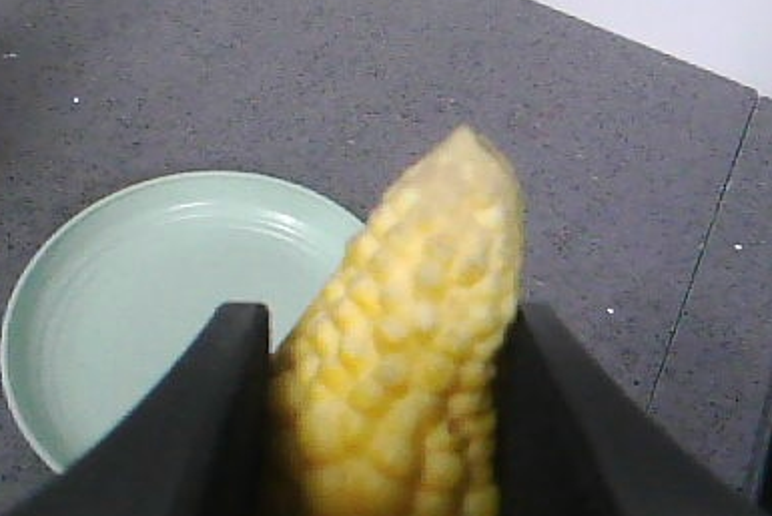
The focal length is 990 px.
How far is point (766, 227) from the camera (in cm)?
62.6
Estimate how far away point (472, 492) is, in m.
0.08
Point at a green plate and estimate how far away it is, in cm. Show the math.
Location: (123, 286)
Edge pixels: (2, 382), (318, 195)
Apparent span = √((318 - 2)² + (382 - 195)²) = 367 px
Actual span ≈ 18.6 cm
Distance = focal length · actual span / apparent span = 990 · 18.6 / 367 = 50.2 cm
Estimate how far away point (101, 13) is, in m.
0.68
